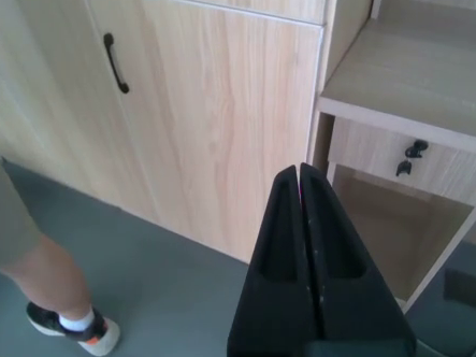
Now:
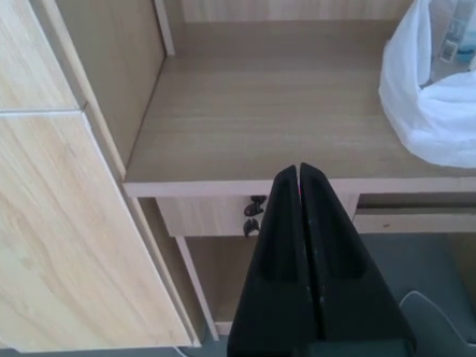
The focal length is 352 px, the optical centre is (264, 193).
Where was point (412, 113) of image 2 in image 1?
out of view
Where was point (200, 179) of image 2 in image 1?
[380, 111]
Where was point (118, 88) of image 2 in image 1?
[342, 23]
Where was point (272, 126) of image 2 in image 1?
[452, 91]
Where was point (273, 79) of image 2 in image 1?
[462, 56]
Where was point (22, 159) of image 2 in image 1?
[259, 56]
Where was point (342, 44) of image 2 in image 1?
out of view
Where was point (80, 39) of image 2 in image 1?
out of view
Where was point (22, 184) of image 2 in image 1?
[248, 77]
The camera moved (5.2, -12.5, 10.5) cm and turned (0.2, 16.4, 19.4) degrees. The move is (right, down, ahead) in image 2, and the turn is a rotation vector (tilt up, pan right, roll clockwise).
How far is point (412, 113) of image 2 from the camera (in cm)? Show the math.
Same point in image 1: out of view, so can't triangulate
Depth by eye ≈ 41.8 cm
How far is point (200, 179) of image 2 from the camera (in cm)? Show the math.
Same point in image 1: (380, 111)
Lens distortion: small
With the camera's turn undone = (380, 111) rotated by (-0.2, -16.4, -19.4) degrees = (245, 99)
Shift in y = 99 - 179 = -80 px
Pixels from centre = 99 - 193 = -94 px
Depth = (focal length × move down - pixels from centre × move ahead) / shift = (352 × (-12.5) - (-94) × 10.5) / (-80) = (-4400 - (-987)) / (-80) = -3413 / (-80) = 42.7 cm
